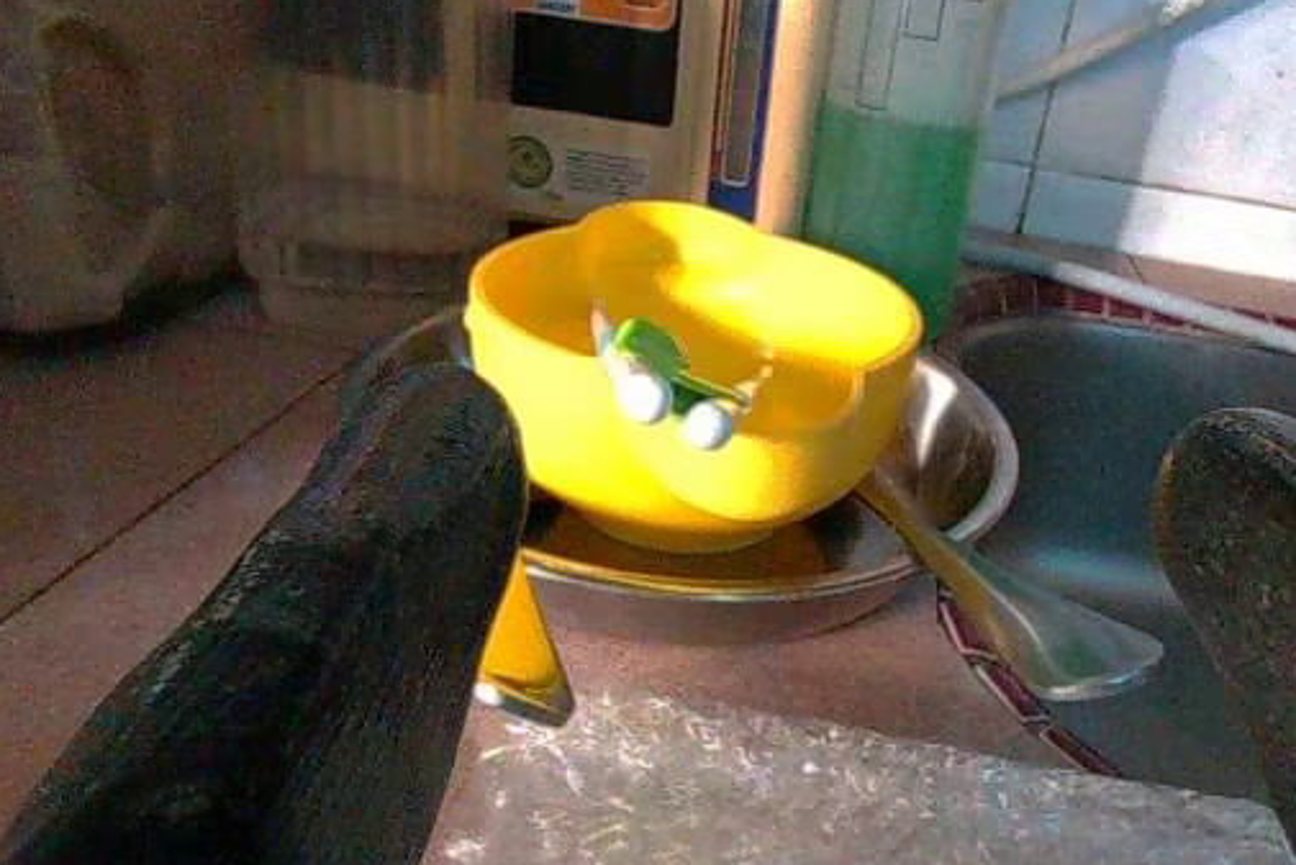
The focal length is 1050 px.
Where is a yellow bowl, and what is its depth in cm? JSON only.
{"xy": [748, 296], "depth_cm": 30.8}
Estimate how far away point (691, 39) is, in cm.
36.0
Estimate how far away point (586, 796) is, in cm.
16.7
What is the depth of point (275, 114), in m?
0.331
